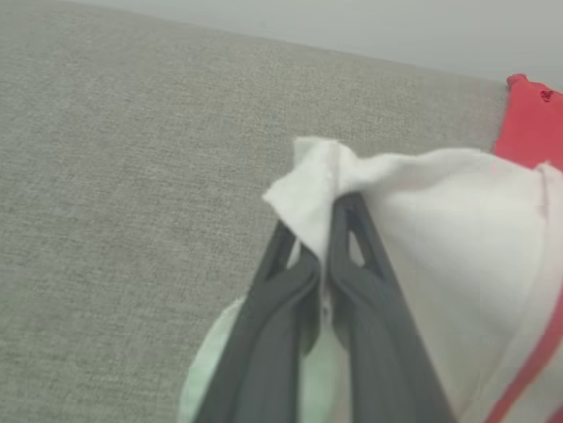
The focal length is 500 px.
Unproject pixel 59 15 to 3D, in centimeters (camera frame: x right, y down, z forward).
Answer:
(-16.0, -14.2, 36.8)

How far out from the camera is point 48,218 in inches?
8.26

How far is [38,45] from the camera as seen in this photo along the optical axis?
0.324 metres

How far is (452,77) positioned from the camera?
1.182 feet

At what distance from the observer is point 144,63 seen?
0.319m

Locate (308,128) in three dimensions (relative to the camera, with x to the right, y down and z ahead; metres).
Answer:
(0.015, -0.047, 0.274)

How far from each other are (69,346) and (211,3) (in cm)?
46.6

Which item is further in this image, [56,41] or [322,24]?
[322,24]

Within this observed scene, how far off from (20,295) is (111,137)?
0.095 meters

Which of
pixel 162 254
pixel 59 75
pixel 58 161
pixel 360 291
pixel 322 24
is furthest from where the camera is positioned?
pixel 322 24

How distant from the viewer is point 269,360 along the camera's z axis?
6.7cm

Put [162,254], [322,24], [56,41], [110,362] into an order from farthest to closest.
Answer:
[322,24], [56,41], [162,254], [110,362]

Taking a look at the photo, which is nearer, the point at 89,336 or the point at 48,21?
the point at 89,336

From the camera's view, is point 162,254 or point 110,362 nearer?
point 110,362

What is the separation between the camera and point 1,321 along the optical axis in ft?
0.579

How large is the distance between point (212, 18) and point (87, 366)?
47.4cm

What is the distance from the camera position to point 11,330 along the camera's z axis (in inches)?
6.87

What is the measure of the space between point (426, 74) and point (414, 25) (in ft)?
0.638

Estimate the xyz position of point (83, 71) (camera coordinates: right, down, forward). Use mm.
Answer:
(-116, -83, 303)

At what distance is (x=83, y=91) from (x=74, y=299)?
143 mm

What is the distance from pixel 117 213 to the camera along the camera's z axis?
0.215m

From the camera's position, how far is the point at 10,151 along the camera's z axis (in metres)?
0.238

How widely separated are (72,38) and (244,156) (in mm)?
171
